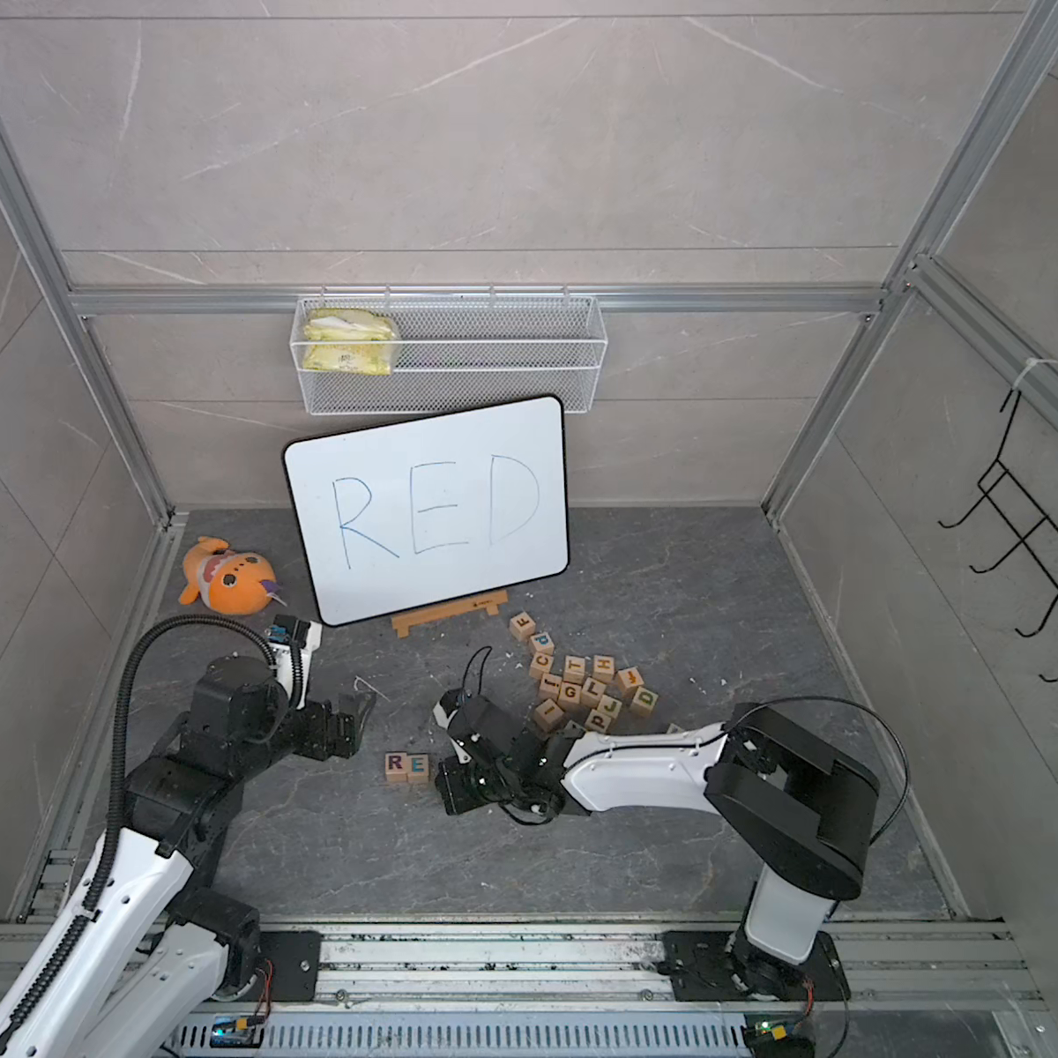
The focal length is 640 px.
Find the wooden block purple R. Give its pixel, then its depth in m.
(399, 765), 0.884 m
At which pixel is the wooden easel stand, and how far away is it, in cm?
(492, 603), 104.0 cm
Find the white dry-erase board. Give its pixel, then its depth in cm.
(406, 515), 95.3 cm
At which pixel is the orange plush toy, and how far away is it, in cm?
(234, 583), 101.3 cm
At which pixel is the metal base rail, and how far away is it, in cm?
(310, 978), 74.5 cm
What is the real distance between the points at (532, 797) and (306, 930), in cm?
34.7
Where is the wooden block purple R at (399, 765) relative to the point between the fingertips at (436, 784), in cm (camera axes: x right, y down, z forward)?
-5.1, -2.7, -0.3
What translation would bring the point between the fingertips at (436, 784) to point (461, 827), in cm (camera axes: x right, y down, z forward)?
3.3, 4.7, -3.0
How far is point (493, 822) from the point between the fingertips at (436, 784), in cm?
9.0
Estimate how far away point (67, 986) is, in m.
0.429
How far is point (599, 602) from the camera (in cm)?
110.0
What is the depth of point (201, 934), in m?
0.638
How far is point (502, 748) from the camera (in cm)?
69.9
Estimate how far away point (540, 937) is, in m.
0.784
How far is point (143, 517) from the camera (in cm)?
124.5
